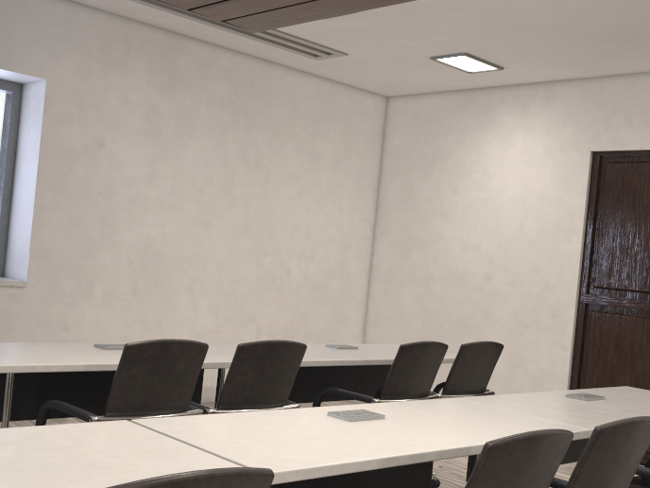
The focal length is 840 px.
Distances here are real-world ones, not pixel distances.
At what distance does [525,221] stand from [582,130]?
86 centimetres

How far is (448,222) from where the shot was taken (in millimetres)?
7688

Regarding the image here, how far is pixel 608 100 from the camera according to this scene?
6.72 meters

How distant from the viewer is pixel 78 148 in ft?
19.6

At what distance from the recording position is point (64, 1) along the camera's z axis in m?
5.83

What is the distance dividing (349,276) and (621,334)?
101 inches

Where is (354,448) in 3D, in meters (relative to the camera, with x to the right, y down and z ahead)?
(0.08, 0.55, 2.27)

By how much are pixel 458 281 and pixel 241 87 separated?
2563 mm

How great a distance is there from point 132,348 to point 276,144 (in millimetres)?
4572

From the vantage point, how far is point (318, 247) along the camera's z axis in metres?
7.77

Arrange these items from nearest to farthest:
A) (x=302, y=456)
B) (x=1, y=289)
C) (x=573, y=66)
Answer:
(x=302, y=456), (x=1, y=289), (x=573, y=66)

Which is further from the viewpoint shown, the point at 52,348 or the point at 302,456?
the point at 52,348

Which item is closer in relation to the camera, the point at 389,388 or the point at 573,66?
the point at 389,388

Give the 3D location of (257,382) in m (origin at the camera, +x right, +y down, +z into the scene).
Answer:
(-0.28, 0.57, 3.41)

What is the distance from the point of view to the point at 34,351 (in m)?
3.41

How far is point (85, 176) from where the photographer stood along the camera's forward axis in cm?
602

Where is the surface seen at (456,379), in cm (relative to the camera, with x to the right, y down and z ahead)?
(69, 71, 444)

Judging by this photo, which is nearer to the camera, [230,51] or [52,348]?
[52,348]

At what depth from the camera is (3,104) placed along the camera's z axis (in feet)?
19.6

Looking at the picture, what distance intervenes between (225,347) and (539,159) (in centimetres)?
384

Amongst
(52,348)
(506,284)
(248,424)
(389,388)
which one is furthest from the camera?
(506,284)

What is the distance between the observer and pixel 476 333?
7.38 meters

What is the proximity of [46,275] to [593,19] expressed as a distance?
4016 mm
